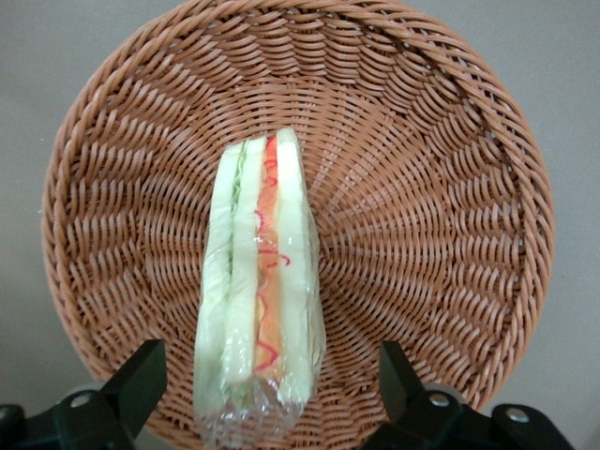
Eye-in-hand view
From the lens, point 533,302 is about 20.1 cm away.
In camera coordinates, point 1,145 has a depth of 26.3 cm.
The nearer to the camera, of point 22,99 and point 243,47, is point 243,47.
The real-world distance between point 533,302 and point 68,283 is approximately 27.4 cm.
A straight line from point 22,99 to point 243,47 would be 17.2 cm long.
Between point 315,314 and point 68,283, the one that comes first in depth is point 315,314.
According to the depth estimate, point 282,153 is 19.7 cm from the camera.
